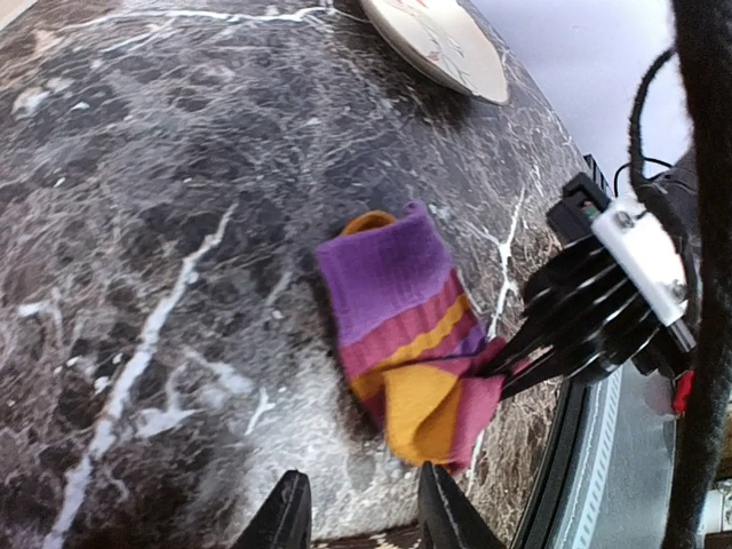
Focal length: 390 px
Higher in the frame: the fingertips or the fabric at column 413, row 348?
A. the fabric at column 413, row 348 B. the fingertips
A
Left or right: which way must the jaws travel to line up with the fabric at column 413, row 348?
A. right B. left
A
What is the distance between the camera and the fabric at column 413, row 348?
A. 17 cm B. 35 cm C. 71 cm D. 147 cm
A
